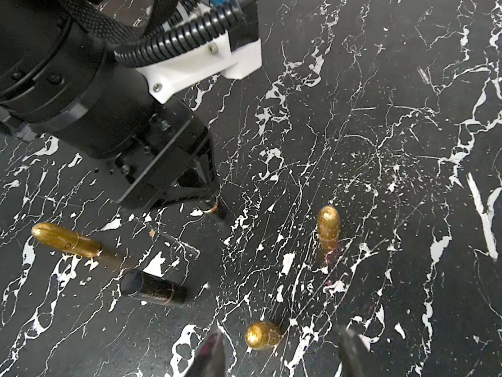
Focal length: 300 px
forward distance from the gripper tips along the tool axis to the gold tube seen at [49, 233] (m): 0.158
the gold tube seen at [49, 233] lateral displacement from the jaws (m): left: 0.214
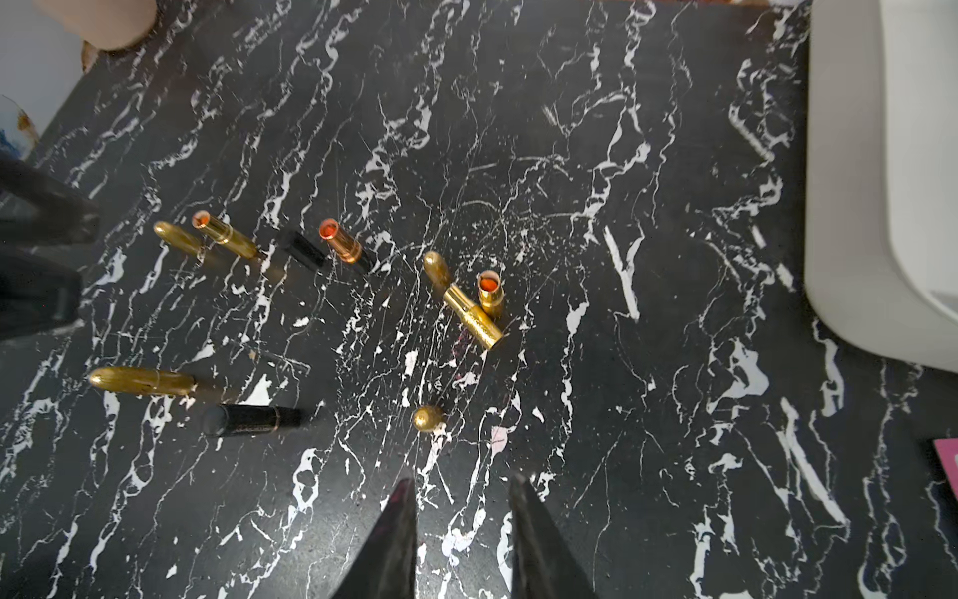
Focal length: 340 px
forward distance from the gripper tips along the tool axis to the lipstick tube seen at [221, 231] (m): 0.234
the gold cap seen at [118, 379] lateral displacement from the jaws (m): left: 0.261
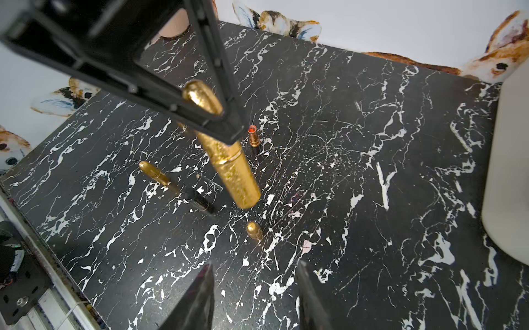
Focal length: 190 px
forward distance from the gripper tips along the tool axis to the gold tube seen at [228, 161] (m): 0.029
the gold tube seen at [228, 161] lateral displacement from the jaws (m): left: 0.016
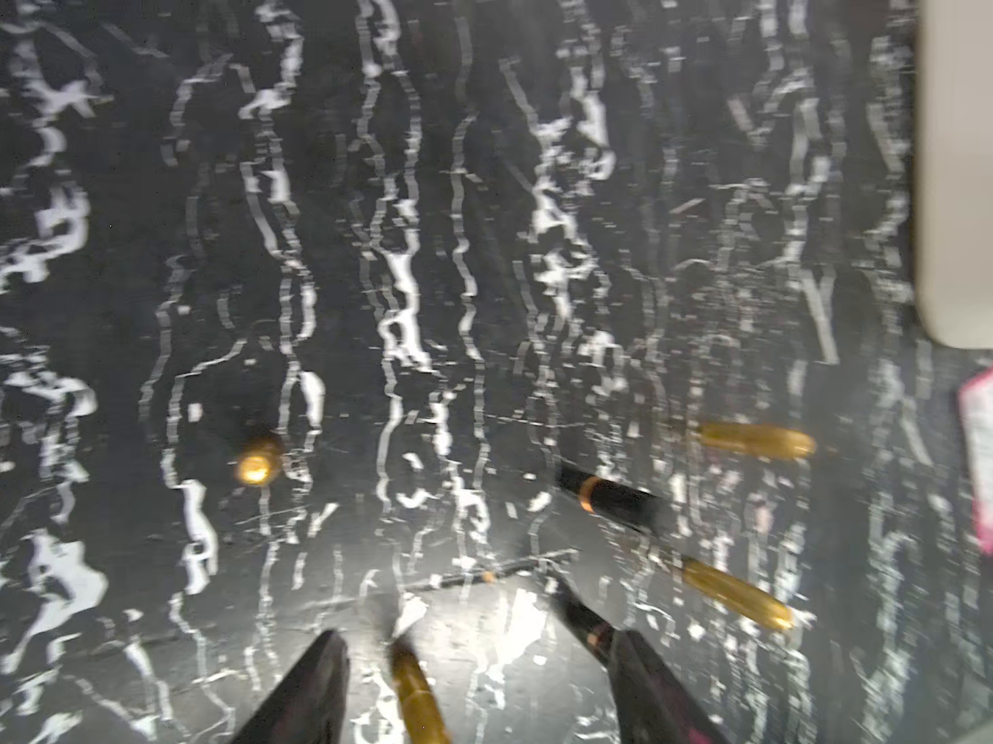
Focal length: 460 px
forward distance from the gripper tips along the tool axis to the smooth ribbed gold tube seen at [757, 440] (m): 0.186
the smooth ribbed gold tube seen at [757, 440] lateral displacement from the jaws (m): right: 0.173
